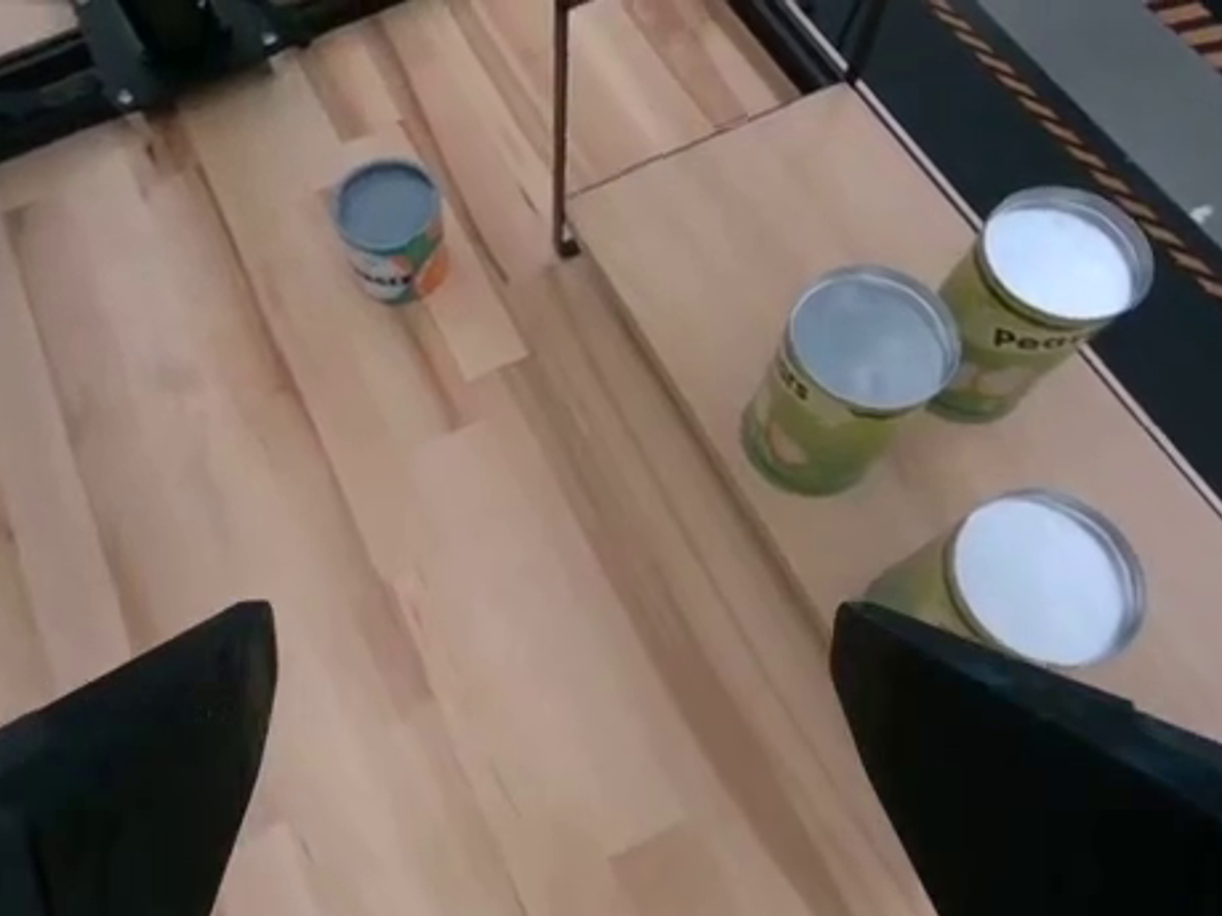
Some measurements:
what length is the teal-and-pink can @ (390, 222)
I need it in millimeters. 82 millimetres end to end.
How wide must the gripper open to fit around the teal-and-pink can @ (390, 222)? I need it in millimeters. 57 millimetres or so.
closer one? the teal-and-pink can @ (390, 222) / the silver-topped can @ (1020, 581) The silver-topped can is the nearer one.
